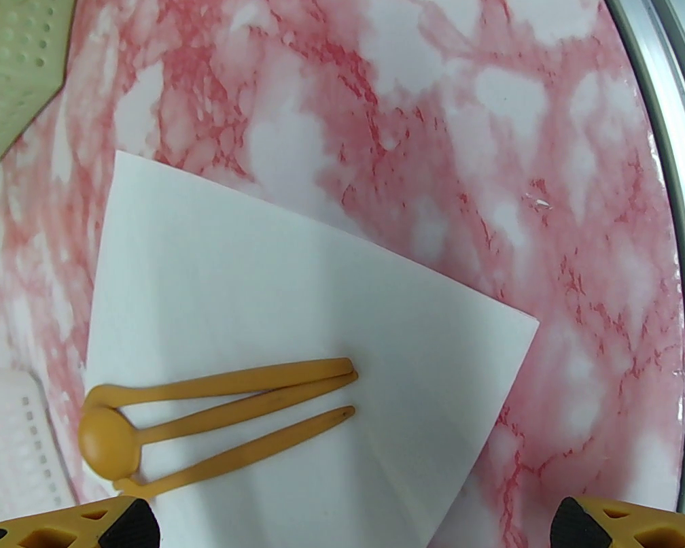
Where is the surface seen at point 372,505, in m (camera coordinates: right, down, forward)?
(0.010, 0.080, 0.145)

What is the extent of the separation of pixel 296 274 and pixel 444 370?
5.8 centimetres

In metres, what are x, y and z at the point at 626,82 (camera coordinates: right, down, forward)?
(0.080, -0.056, 0.102)

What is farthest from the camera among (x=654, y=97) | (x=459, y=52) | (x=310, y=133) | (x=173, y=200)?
(x=173, y=200)

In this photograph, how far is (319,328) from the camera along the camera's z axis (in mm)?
151

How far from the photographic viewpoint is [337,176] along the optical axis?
0.481 ft

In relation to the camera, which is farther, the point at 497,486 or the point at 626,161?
the point at 497,486

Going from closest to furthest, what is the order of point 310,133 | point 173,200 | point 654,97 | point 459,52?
point 654,97 → point 459,52 → point 310,133 → point 173,200

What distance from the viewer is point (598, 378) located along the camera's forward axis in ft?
0.36

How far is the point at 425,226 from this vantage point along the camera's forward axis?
0.13m

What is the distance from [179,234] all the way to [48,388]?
0.18 m

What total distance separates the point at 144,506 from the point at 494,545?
110 millimetres

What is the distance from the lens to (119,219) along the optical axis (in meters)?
0.20

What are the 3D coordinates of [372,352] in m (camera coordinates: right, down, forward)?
(0.009, 0.024, 0.143)

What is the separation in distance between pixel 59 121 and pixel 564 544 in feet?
1.06

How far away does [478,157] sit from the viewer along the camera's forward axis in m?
0.12

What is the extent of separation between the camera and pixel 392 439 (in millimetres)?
140

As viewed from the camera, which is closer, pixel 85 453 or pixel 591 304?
pixel 591 304

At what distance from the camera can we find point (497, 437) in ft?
0.41

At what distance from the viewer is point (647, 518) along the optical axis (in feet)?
0.22

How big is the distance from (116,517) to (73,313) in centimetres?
19.5

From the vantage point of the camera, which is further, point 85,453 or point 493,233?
point 85,453

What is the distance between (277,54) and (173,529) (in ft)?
0.75
